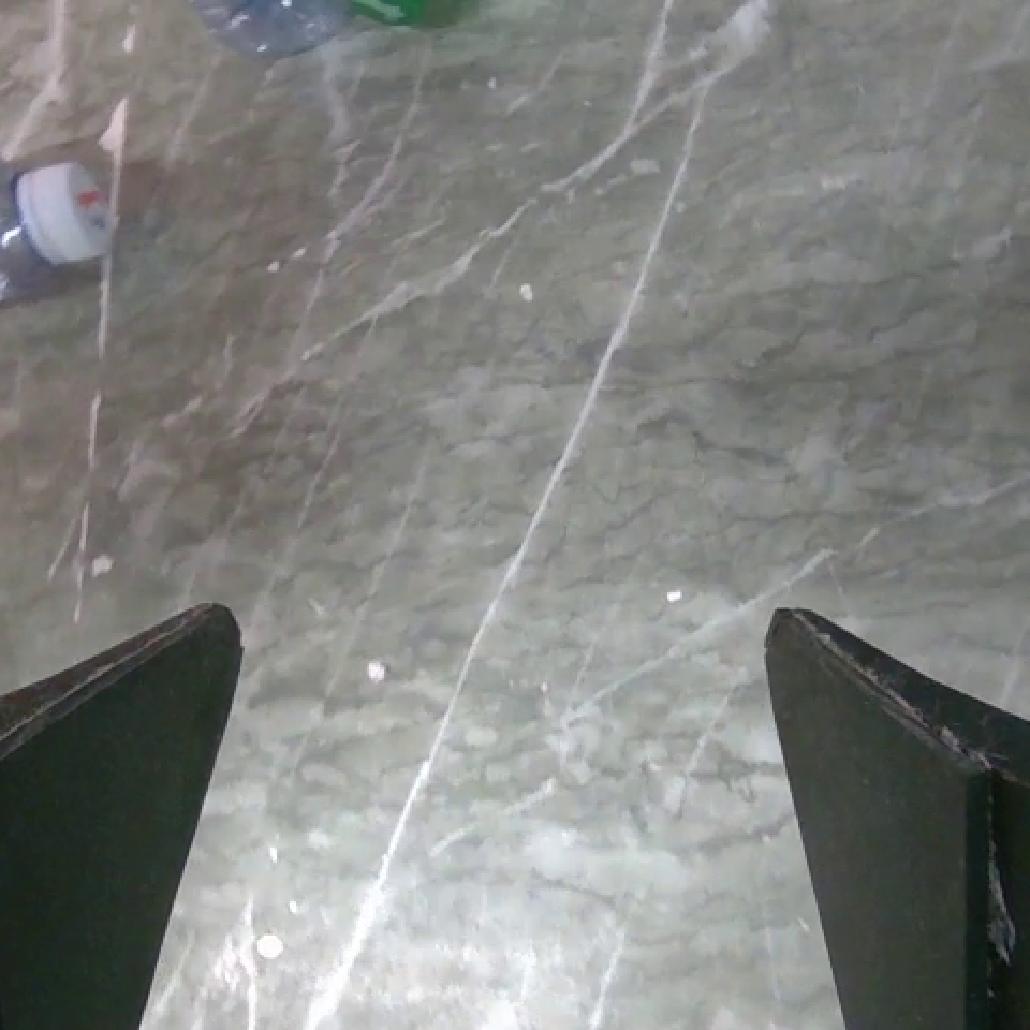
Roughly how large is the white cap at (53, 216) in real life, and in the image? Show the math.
Actual size ≈ 2.9 cm
Edge pixels: (23, 227), (107, 199)
Size in the image = √((107 − 23)² + (227 − 199)²) = 89 px
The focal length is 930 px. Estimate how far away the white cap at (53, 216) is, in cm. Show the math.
Depth = focal length × actual size / size in the image = 930 × 2.9 / 89 = 30.3 cm
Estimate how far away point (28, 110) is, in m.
0.361
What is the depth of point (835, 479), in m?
0.271
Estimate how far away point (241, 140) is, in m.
0.335
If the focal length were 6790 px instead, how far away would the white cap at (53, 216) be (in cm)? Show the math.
Depth = focal length × actual size / size in the image = 6790 × 2.9 / 89 = 221.2 cm
